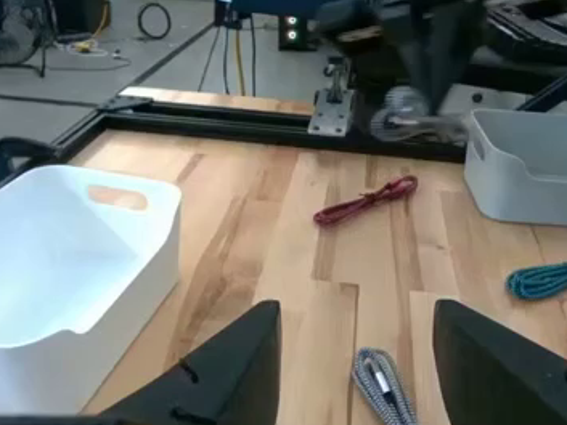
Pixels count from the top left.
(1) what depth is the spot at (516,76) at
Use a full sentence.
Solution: In this image, the depth of the spot at (516,76) is roughly 36 inches.
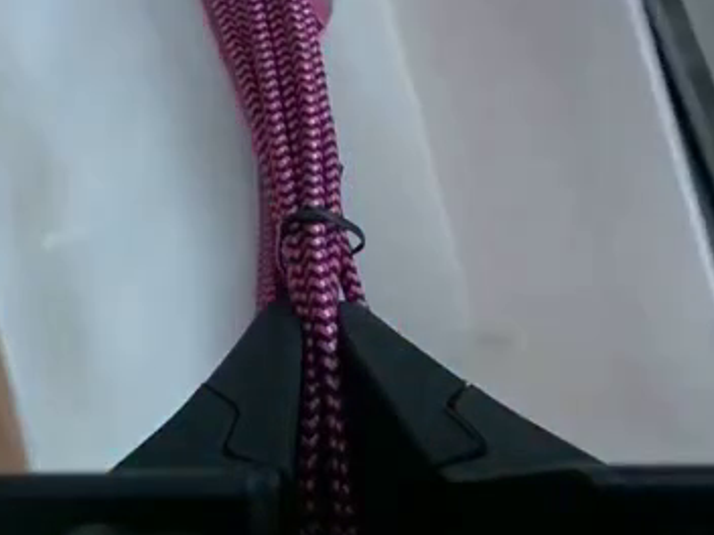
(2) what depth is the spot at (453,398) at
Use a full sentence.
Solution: In this image, the depth of the spot at (453,398) is roughly 3 inches.
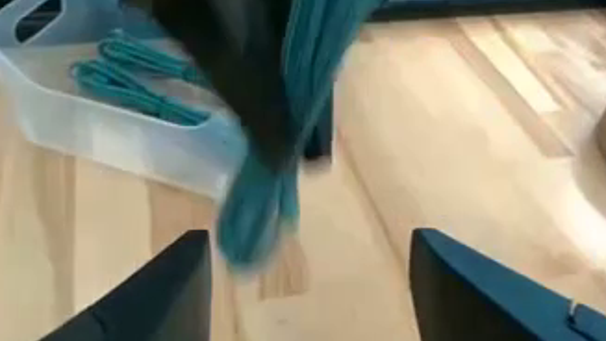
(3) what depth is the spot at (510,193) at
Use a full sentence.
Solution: In this image, the depth of the spot at (510,193) is roughly 16 inches.
